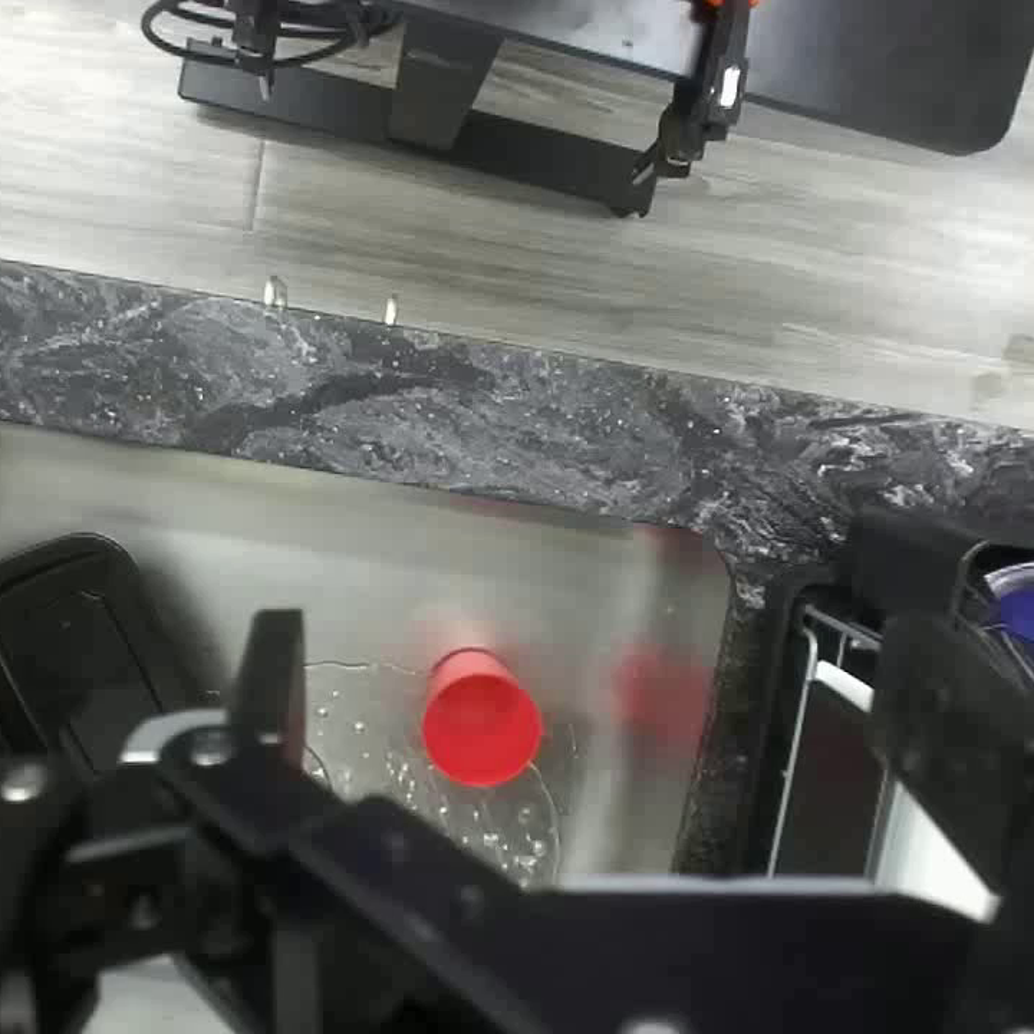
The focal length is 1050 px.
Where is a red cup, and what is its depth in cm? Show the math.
Location: (483, 723)
Opposite edges: (428, 756), (519, 687)
Span in the image = sqrt((519 - 428)^2 + (756 - 687)^2) = 114 px
Physical span: about 7.5 cm
Depth = focal length * physical span / span in the image = 1050 * 7.5 / 114 = 69.1 cm
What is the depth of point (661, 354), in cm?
145.0
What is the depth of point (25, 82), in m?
1.361
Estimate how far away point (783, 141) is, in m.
1.395
